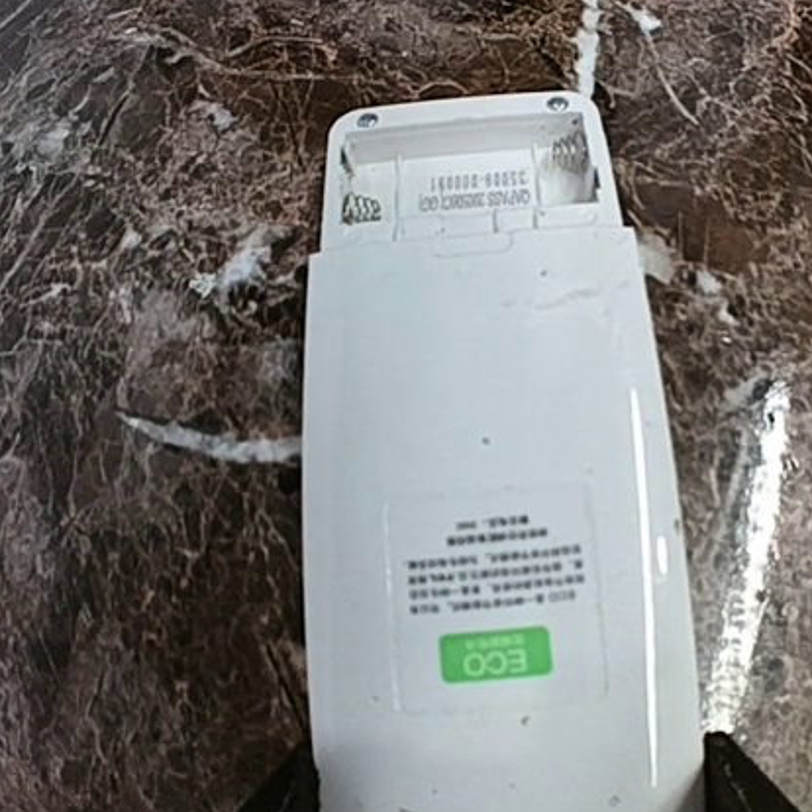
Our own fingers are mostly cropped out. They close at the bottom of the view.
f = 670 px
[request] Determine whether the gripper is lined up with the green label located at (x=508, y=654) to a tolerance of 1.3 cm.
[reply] no
